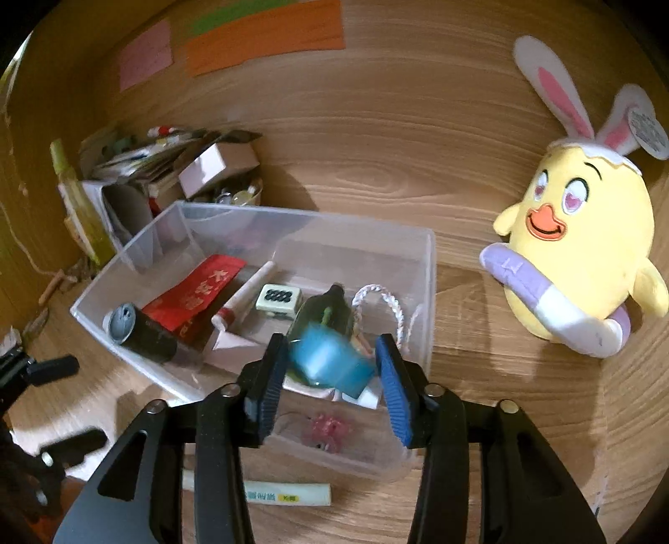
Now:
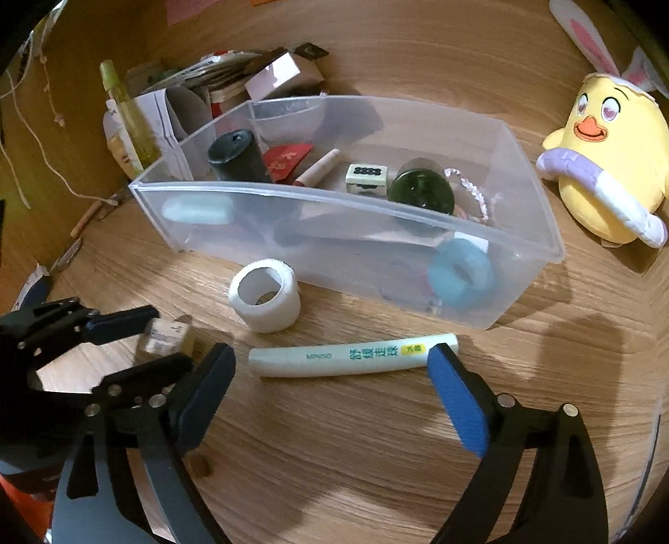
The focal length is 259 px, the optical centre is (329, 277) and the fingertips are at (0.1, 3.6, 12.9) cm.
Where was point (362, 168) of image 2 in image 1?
[275, 290]
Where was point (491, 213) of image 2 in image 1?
[406, 340]
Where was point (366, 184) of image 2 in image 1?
[276, 311]
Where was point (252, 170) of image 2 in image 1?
[144, 345]
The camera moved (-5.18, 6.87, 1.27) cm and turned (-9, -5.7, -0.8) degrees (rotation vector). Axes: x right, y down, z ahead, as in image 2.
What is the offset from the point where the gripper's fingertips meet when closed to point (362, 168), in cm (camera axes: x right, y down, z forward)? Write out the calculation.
In image 1: (275, 290)
Lens distortion: too large to triangulate
Depth ≈ 20.4 cm
Right of the camera ≈ 2.8 cm
Down from the camera ≈ -9.3 cm
Offset = (right, down, depth) − fingertips = (2.8, -9.3, 20.4) − (0.1, 3.6, 12.9) = (2.7, -12.9, 7.5) cm
If I closed now, would that point be between the fingertips? no
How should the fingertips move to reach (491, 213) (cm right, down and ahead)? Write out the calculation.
In image 1: (406, 340)
Lens distortion: too large to triangulate
Depth ≈ 17.4 cm
Right of the camera ≈ 13.1 cm
Down from the camera ≈ -5.2 cm
Offset = (right, down, depth) − fingertips = (13.1, -5.2, 17.4) − (0.1, 3.6, 12.9) = (13.0, -8.8, 4.5) cm
If I closed now, would that point be between the fingertips? no
